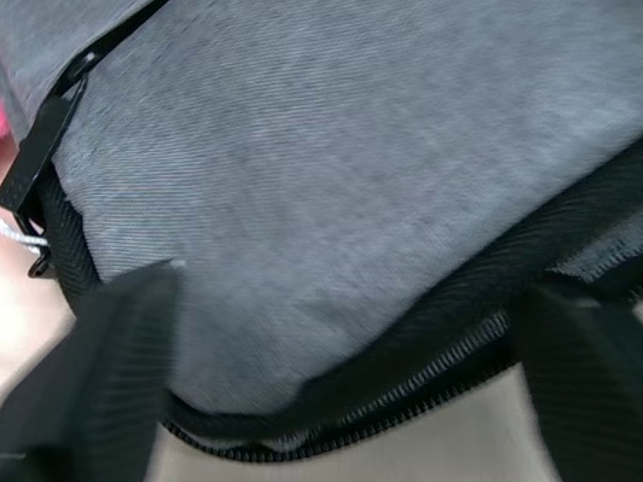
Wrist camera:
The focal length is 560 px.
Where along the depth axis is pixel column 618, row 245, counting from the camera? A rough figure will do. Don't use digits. Eight centimetres.
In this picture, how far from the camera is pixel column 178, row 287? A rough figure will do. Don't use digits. Nine centimetres.
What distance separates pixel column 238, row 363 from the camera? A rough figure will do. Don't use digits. Nine centimetres.
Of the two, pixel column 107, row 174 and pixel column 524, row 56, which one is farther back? Pixel column 107, row 174.
